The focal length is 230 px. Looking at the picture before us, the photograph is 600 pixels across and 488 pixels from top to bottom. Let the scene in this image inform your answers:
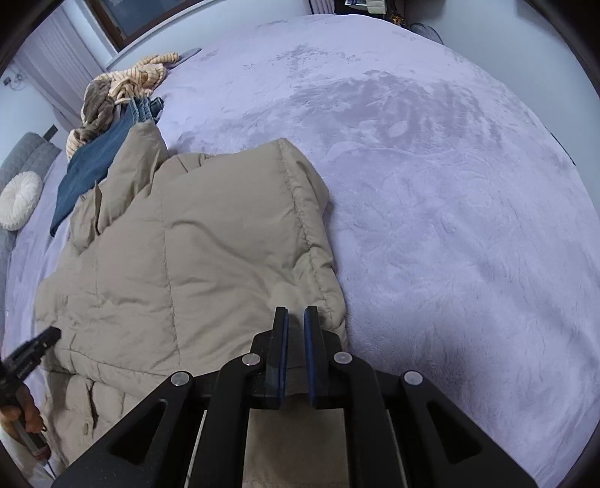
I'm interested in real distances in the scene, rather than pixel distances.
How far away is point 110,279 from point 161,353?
3.32 inches

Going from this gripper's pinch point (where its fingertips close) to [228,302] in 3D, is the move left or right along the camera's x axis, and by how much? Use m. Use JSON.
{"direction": "left", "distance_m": 0.037}

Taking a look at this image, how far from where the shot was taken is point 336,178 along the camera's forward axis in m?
0.19

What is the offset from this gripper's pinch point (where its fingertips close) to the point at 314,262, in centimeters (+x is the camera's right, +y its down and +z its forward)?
(1.1, -3.3, 0.1)

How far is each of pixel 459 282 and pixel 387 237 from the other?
0.199 feet

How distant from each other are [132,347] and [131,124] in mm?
539

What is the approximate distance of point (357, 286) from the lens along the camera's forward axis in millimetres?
146

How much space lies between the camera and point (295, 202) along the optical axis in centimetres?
14.3

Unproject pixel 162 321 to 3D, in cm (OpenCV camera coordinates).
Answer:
(-8.0, 4.0, 12.1)

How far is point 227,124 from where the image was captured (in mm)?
266

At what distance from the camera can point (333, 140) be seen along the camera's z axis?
0.21 meters

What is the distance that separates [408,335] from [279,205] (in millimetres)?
113

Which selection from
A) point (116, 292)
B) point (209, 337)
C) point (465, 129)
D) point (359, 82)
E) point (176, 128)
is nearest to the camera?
point (209, 337)

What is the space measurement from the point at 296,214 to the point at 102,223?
0.25m

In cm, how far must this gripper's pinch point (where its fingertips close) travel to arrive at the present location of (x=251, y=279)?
3.4

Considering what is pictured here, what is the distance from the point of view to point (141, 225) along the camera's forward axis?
15.6 cm

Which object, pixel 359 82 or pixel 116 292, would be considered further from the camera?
pixel 359 82

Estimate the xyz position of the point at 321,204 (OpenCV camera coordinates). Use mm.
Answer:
(19, -35, 155)

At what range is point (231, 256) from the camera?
5.28 inches

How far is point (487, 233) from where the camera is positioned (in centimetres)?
12.6

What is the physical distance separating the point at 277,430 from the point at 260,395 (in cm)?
5.4

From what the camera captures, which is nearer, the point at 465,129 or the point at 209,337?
the point at 209,337

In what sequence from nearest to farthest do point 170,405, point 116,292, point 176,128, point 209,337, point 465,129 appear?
point 170,405 < point 209,337 < point 116,292 < point 465,129 < point 176,128

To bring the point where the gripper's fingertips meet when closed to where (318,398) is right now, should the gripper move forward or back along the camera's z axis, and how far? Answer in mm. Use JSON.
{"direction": "back", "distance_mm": 67}

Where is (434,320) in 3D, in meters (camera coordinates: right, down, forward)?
(0.087, 0.040, 0.119)

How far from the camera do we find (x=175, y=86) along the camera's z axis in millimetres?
514

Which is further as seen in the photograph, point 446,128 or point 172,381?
point 446,128
